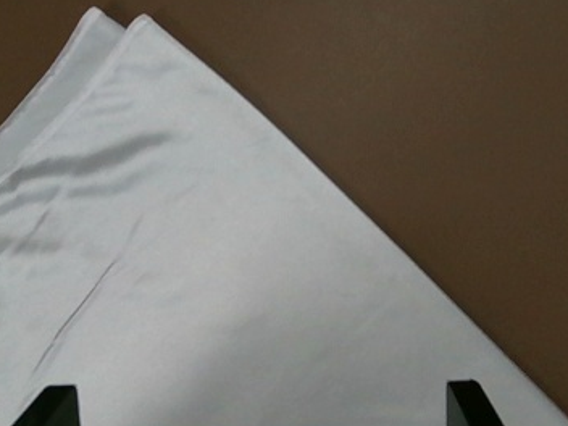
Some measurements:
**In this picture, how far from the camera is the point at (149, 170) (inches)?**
22.9 inches

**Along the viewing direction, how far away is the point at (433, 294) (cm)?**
57.4 centimeters

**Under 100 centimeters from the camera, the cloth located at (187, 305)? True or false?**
true

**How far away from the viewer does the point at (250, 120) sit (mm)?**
570 millimeters

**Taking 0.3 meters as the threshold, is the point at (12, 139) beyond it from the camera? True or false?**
true

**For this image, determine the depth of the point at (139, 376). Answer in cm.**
60.3 centimeters

